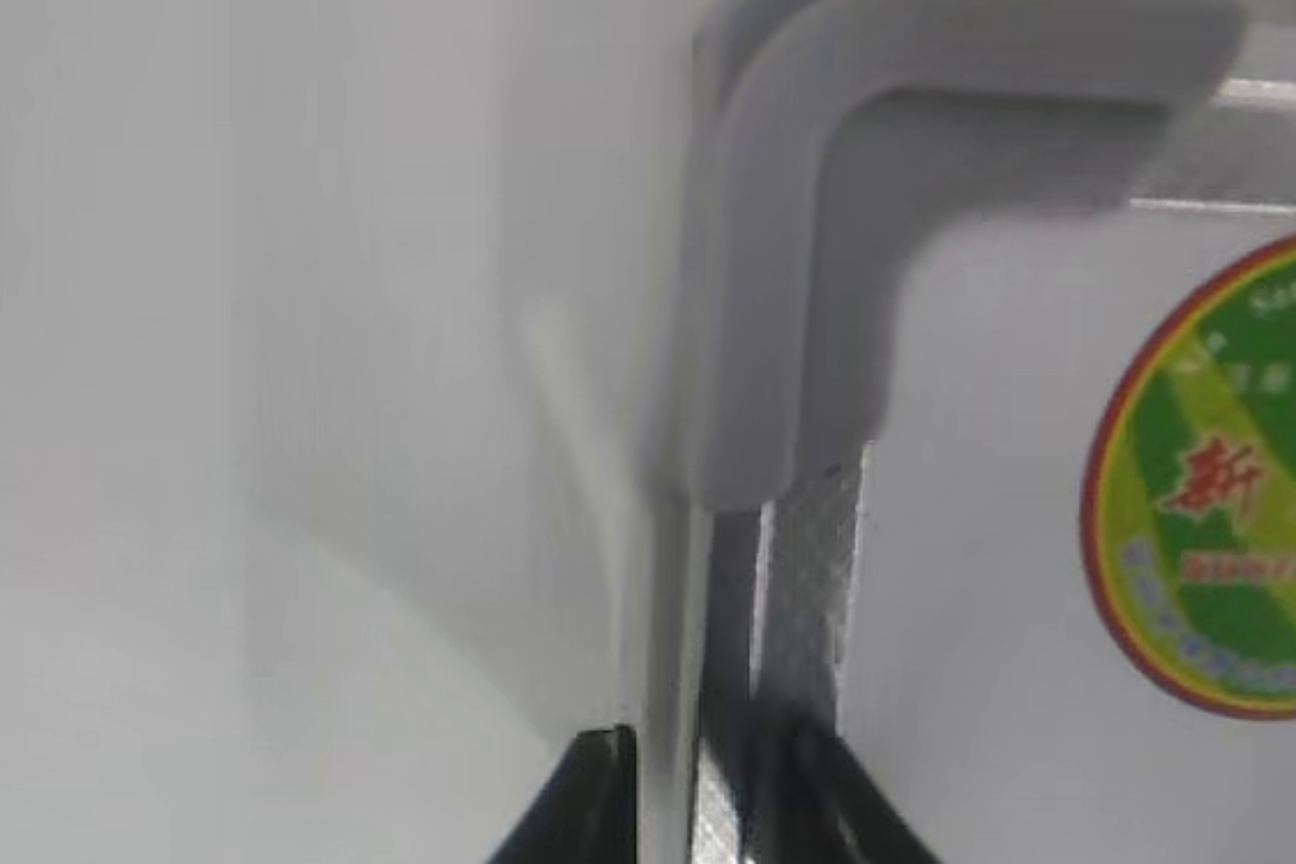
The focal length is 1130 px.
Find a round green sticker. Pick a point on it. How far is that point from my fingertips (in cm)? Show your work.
Where the fingertips would meet: at (713, 850), depth ~ 12.0 cm
Round green sticker: at (1274, 473), depth ~ 12.3 cm
Ahead = object depth - fingertip depth = 12.3 - 12.0 = 0.3 cm
Right of the fingertips ~ 6.0 cm
Down from the fingertips ~ -4.0 cm
Total distance = sqrt(ahead**2 + right**2 + down**2) = sqrt(0.3**2 + 6.0**2 + (-4.0)**2) = 7.2 cm
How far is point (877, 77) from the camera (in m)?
0.101
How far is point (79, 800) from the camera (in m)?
0.118
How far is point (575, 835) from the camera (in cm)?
9.2
